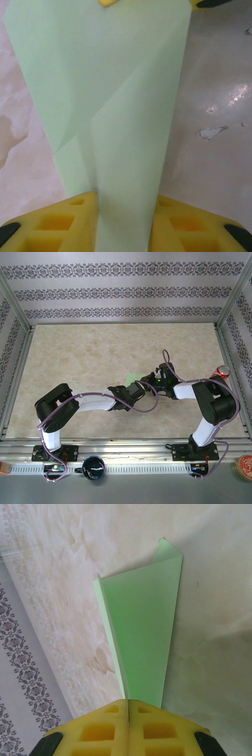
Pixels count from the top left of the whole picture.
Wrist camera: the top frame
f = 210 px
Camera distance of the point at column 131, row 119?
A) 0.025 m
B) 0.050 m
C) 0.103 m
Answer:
C)
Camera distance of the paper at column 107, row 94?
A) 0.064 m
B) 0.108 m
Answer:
B)
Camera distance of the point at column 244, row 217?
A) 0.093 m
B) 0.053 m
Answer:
A)
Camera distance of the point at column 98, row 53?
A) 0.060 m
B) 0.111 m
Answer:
B)
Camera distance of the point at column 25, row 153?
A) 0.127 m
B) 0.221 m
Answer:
A)
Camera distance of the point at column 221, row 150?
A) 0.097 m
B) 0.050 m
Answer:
A)
